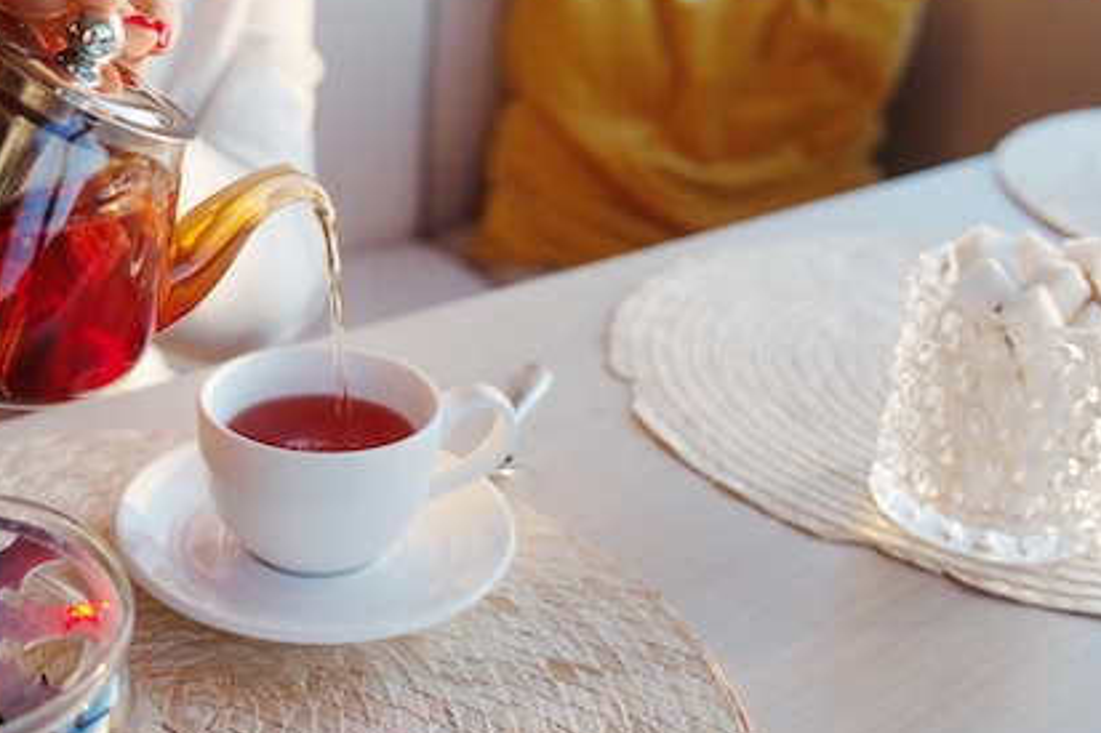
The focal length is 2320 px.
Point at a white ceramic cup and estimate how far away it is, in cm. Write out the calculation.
Pixel: (339, 481)
Endpoints: (206, 478), (513, 433)
Size in pixels = √((513 − 206)² + (478 − 433)²) = 310 px
True size ≈ 11.3 cm
Distance from the camera = focal length × true size / size in pixels = 2320 × 11.3 / 310 = 84.6 cm
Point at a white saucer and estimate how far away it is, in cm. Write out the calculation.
Pixel: (307, 603)
Endpoints: (121, 550), (499, 577)
Size in pixels = √((499 − 121)² + (577 − 550)²) = 379 px
True size ≈ 14.1 cm
Distance from the camera = focal length × true size / size in pixels = 2320 × 14.1 / 379 = 86.3 cm
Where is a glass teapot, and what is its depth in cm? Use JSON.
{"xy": [11, 209], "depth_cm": 75.4}
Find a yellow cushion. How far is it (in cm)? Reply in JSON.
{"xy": [681, 78], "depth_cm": 192.1}
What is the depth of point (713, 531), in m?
0.921
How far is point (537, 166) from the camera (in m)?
1.946
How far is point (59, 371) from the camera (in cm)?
79.9
